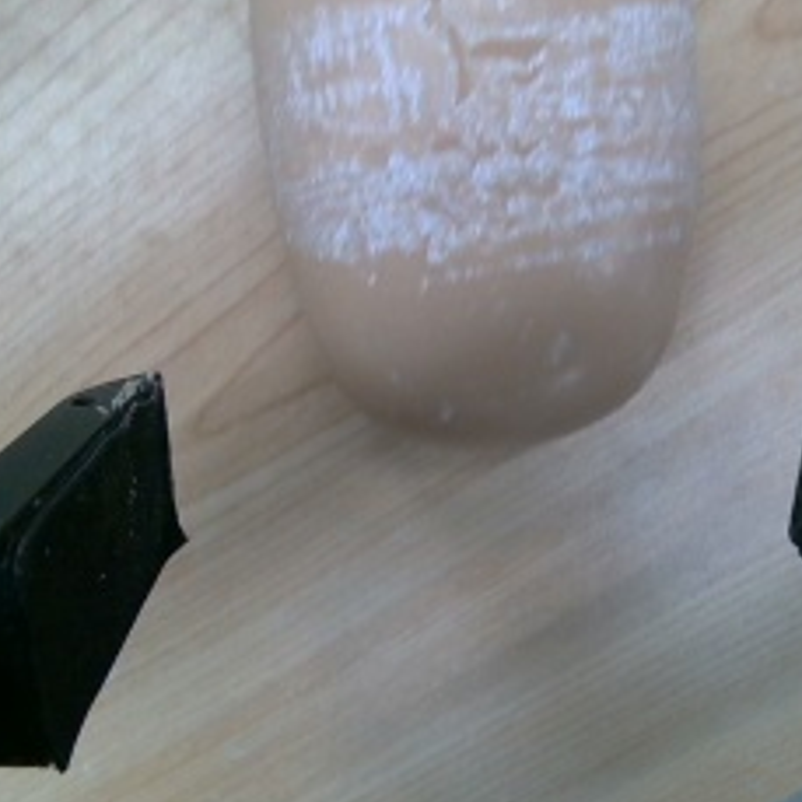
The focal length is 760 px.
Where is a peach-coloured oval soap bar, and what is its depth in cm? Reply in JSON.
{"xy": [481, 120], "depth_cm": 9.1}
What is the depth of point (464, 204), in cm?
9.4
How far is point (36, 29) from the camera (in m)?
0.116
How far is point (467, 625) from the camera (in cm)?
14.2
